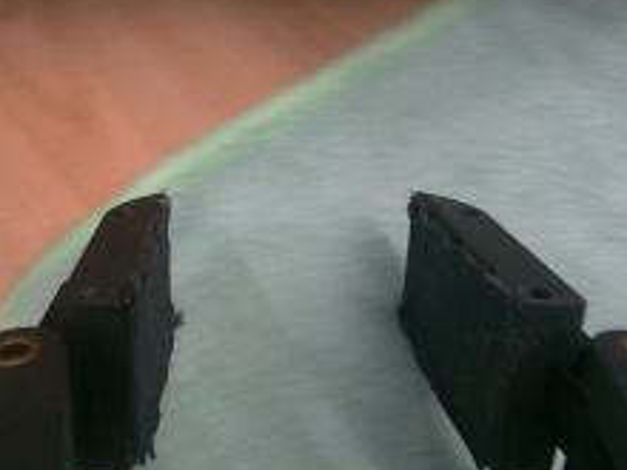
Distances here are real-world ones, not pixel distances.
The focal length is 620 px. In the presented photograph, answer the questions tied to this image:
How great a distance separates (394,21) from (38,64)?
86mm

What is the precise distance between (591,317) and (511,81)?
0.057m

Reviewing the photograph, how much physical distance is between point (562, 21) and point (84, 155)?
0.118 m

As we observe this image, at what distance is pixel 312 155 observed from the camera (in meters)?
0.130

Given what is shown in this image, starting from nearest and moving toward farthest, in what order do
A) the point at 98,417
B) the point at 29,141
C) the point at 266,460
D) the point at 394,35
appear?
the point at 98,417, the point at 266,460, the point at 29,141, the point at 394,35

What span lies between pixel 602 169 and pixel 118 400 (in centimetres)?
10.9

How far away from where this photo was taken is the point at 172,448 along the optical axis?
0.099 metres

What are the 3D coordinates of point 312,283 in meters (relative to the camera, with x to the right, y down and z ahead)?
(-0.001, 0.009, 0.116)

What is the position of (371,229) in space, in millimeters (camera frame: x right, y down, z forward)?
(11, -1, 123)

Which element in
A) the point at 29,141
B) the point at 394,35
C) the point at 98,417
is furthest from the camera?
the point at 394,35

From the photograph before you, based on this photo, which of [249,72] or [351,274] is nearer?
[351,274]

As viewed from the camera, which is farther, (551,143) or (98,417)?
(551,143)

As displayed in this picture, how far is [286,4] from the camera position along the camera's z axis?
15.2cm

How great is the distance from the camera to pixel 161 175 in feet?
0.406

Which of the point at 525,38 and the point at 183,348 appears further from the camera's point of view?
the point at 525,38

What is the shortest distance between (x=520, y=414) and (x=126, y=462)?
0.152ft

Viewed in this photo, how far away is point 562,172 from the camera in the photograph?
134mm

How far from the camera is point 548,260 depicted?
0.405 ft

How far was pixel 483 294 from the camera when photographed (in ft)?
0.253

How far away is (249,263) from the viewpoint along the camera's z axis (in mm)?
117

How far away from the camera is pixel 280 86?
13.8cm

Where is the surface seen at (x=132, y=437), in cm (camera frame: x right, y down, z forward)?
(-2.2, 2.4, 7.2)

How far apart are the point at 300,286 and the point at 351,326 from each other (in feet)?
0.038
